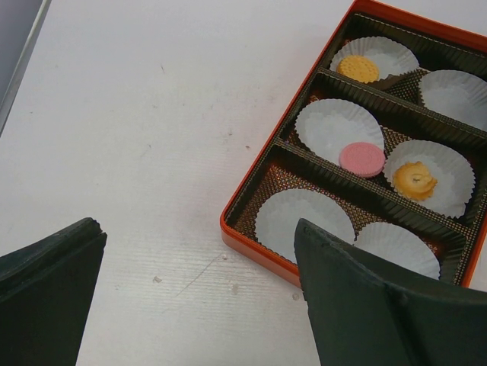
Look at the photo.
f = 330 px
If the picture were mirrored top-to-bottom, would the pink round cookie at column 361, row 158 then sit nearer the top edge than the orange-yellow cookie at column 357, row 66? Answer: yes
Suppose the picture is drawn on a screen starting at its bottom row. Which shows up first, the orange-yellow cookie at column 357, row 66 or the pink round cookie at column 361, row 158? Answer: the pink round cookie
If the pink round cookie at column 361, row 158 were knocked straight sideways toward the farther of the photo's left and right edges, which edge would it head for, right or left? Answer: left
